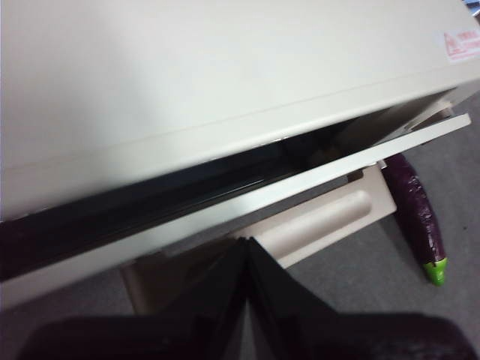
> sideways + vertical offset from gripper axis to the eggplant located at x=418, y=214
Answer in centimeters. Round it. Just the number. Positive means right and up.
[19, -9]
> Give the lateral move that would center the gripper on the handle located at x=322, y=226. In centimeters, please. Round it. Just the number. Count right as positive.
4
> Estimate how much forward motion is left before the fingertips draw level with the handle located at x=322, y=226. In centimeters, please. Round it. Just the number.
4
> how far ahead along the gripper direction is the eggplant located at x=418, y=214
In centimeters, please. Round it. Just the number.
23
